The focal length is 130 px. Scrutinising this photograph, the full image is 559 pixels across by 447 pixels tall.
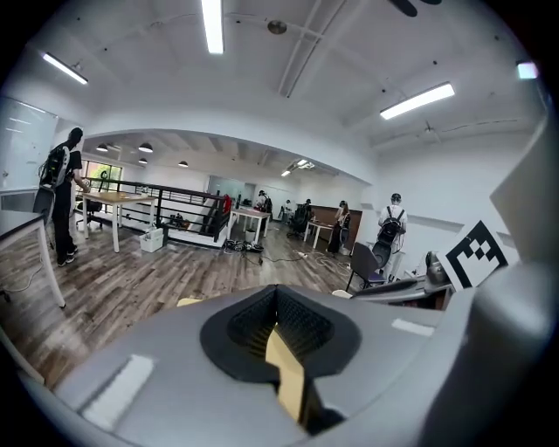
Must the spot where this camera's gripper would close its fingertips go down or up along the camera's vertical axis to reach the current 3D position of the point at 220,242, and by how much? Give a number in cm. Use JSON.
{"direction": "down", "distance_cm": 36.8}

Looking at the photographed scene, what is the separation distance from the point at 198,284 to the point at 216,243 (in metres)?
1.259

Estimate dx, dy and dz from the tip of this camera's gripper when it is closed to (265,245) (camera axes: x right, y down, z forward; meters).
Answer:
(-0.312, 0.553, 3.225)

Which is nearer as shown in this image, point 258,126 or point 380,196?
point 258,126

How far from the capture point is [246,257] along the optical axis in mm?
2406

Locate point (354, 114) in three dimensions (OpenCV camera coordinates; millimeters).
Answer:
(1789, -2495, 2290)

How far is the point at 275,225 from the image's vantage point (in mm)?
5661

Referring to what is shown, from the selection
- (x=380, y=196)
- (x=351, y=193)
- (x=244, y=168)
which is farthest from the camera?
(x=244, y=168)

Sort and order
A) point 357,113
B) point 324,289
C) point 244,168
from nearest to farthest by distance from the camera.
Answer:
point 324,289, point 357,113, point 244,168

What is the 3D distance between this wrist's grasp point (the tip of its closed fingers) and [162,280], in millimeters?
1786

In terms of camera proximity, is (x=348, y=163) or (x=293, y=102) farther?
(x=348, y=163)

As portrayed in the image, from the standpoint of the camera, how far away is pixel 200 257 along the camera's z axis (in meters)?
1.927

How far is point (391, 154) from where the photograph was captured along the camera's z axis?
2.565 metres

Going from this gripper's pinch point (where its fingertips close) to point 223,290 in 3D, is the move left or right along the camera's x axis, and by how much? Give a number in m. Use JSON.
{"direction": "left", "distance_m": 0.627}

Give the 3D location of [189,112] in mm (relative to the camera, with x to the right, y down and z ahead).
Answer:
(-1760, -2236, 1910)

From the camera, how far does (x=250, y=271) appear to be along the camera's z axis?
6.366 feet

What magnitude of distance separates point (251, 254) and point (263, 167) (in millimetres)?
3724

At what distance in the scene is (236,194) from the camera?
16.401 ft

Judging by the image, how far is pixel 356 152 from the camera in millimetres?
2833

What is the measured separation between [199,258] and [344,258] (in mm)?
3605

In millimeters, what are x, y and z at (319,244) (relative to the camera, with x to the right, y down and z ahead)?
(1517, 817, 4565)

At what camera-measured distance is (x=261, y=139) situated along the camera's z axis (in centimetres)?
233.3

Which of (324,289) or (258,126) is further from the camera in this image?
(258,126)

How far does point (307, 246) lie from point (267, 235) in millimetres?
1405

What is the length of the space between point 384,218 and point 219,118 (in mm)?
3613

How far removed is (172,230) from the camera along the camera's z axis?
7.983ft

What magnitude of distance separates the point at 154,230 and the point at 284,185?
4.586 m
